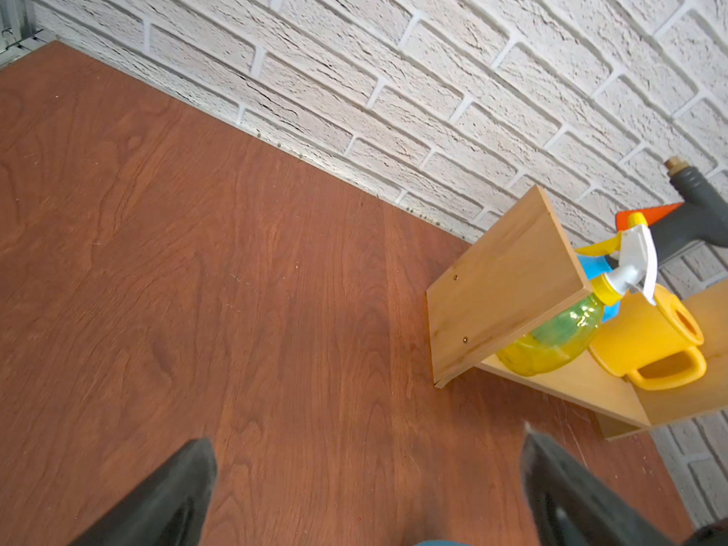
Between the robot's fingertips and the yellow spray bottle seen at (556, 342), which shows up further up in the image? The yellow spray bottle seen at (556, 342).
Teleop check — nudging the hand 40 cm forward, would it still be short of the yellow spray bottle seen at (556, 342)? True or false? False.
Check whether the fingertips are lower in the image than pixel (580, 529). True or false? False.
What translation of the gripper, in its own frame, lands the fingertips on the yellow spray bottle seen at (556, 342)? 204 mm right, then 150 mm down, then 223 mm forward.
